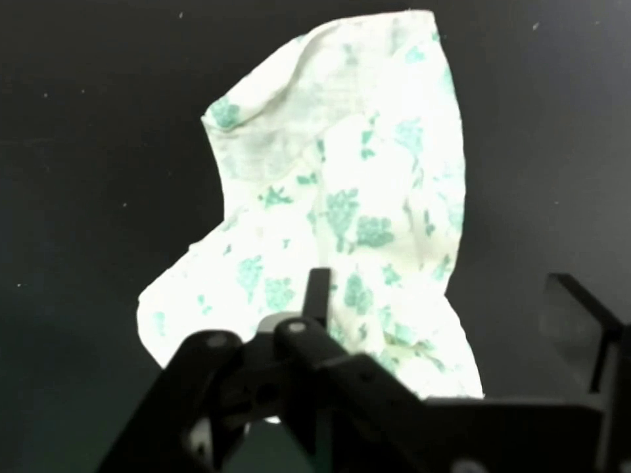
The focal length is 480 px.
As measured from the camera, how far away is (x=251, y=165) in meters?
0.219

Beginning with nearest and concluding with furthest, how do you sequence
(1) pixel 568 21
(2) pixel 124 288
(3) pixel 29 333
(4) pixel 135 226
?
(1) pixel 568 21 → (4) pixel 135 226 → (2) pixel 124 288 → (3) pixel 29 333

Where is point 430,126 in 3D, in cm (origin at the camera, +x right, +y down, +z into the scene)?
(4.5, -4.3, 18.6)

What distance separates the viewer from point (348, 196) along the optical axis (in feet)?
0.585

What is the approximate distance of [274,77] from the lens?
0.644 ft

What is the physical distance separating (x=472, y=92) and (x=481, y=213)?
0.190ft

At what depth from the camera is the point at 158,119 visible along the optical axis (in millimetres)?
216

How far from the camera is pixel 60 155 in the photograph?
0.758 ft

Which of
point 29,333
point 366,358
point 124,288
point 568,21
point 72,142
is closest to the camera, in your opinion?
point 366,358

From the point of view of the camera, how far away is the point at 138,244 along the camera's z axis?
25.3cm

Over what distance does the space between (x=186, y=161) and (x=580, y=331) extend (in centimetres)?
17.4

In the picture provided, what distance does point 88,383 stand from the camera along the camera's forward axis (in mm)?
316

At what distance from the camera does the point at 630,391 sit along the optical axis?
86 millimetres

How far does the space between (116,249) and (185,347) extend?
164mm

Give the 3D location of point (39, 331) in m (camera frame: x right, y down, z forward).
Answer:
(-0.161, 0.056, 0.295)

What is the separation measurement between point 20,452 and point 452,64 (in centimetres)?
39.1

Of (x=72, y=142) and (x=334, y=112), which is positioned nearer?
(x=334, y=112)

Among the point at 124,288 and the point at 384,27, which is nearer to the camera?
the point at 384,27

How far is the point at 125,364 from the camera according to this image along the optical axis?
0.997 feet

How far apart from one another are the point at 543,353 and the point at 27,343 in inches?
11.92

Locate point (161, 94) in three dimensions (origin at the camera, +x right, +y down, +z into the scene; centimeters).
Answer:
(-6.5, -6.0, 21.0)

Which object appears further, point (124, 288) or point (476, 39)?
point (124, 288)

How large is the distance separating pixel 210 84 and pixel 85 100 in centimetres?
5.6
